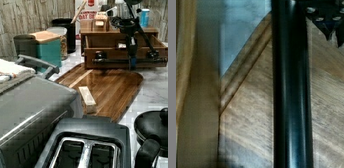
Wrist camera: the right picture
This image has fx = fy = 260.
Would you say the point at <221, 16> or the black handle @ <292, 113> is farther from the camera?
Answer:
point at <221, 16>
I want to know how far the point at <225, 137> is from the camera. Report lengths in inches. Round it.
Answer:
8
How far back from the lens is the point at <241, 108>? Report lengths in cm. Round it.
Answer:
21
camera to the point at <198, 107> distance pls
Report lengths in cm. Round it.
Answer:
14
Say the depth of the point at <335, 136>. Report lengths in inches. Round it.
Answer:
8
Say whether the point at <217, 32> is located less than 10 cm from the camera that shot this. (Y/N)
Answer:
N
